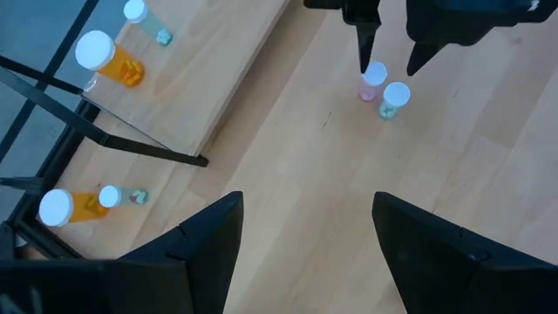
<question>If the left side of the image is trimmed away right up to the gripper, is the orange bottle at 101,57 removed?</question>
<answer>yes</answer>
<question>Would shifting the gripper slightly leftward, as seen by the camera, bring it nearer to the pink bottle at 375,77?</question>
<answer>no</answer>
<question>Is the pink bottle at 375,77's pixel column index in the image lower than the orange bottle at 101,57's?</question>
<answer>no</answer>
